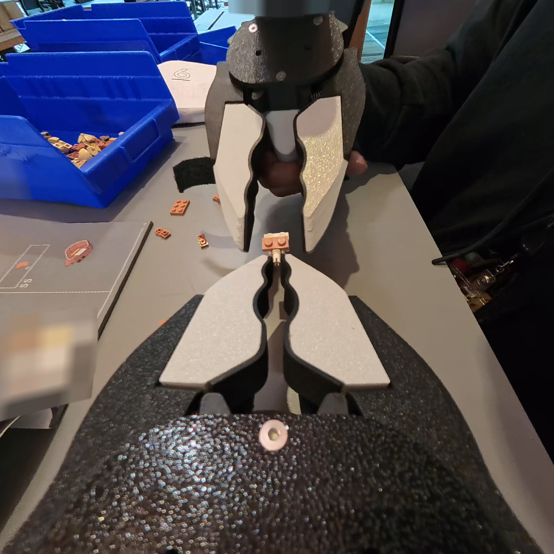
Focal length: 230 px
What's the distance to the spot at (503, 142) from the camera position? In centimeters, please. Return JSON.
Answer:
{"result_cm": 19.1}
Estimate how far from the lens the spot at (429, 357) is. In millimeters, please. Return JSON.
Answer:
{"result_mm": 165}
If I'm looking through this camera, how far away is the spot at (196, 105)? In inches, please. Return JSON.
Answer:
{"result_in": 15.3}
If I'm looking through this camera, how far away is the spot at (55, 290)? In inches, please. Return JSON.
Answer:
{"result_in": 8.4}
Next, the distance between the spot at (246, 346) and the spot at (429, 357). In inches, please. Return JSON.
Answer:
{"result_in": 6.1}
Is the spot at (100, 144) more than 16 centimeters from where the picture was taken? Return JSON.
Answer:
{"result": true}
